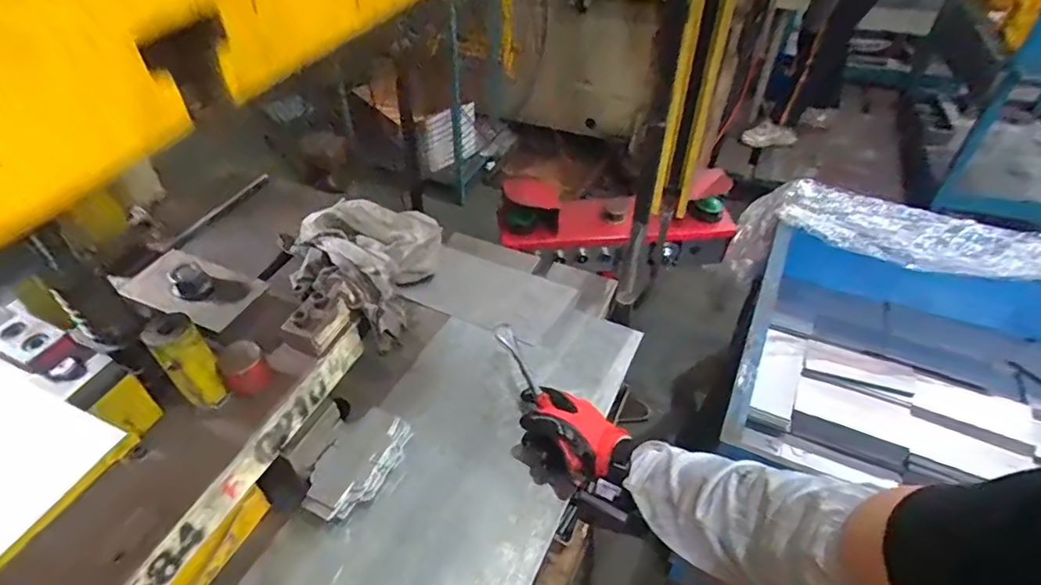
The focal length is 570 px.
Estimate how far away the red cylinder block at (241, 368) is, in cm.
55.3
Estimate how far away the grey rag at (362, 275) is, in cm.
84.3
